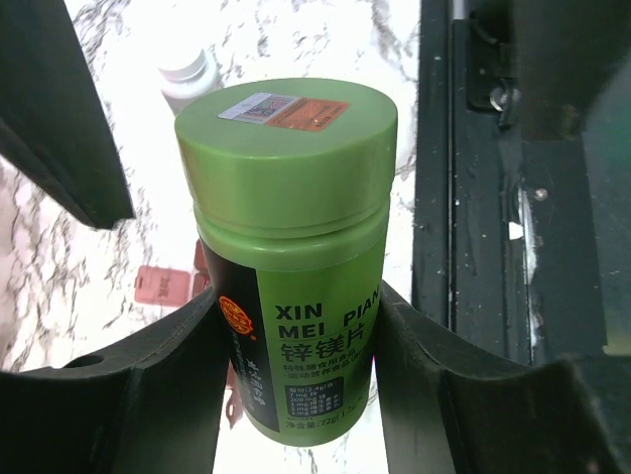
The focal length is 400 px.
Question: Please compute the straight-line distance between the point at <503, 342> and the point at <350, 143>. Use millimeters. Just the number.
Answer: 303

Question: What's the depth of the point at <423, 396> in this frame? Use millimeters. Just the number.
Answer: 72

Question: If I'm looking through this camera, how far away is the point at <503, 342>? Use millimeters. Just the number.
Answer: 316

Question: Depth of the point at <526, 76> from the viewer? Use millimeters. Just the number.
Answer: 78

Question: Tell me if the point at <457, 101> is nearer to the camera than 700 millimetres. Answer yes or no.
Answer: yes

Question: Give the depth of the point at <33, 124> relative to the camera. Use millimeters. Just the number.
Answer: 58

